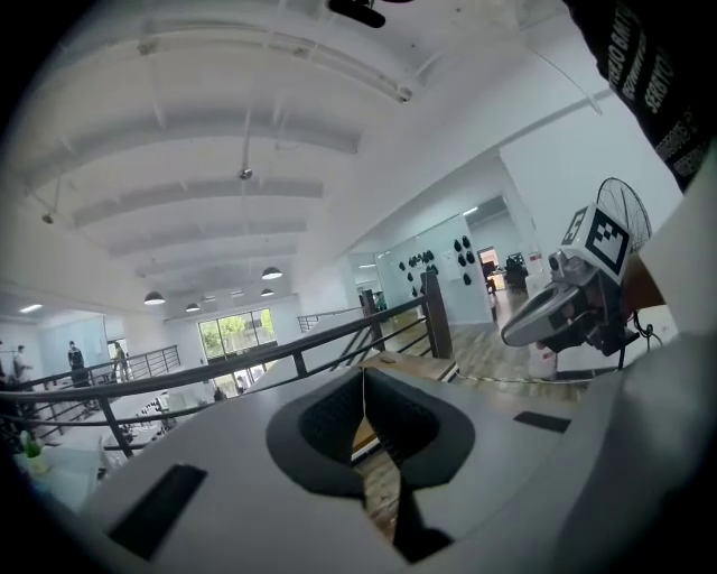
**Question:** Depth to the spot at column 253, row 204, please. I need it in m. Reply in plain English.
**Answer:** From where the picture was taken, the spot at column 253, row 204 is about 3.17 m away.

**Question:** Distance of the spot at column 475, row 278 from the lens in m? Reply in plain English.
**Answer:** The z-distance from the camera to the spot at column 475, row 278 is 3.10 m.

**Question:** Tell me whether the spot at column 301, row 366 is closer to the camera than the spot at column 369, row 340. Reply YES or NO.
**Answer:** YES

